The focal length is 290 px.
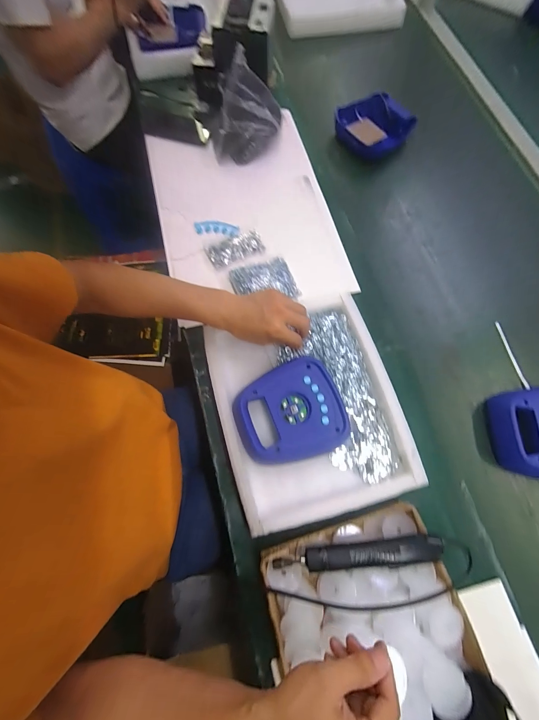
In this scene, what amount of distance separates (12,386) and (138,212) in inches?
53.75

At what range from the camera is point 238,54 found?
0.622 meters

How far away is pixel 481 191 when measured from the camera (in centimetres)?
69.1

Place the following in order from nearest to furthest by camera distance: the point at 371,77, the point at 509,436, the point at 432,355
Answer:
1. the point at 509,436
2. the point at 432,355
3. the point at 371,77

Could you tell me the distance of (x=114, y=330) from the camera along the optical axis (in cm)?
97.8

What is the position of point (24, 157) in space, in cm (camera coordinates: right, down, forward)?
(-147.1, -121.2, 171.8)

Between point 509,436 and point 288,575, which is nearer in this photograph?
point 288,575

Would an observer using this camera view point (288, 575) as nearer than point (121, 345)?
Yes

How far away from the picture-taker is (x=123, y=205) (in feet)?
4.412

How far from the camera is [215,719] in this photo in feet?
0.926

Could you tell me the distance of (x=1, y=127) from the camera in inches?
63.82

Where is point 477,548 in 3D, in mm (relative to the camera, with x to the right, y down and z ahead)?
(332, 302, 453)

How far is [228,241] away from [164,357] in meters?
0.479

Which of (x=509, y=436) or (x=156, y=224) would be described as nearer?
(x=509, y=436)

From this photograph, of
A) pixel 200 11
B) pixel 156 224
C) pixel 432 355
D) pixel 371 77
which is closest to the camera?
pixel 432 355

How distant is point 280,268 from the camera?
582 mm

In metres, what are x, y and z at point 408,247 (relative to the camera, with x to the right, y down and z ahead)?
(0.308, -0.248, 0.641)

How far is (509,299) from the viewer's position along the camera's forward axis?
0.728 meters

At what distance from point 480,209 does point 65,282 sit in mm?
883

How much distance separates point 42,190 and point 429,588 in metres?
2.449

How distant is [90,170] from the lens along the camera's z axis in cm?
117.2

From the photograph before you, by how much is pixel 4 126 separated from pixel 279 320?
229.1 cm
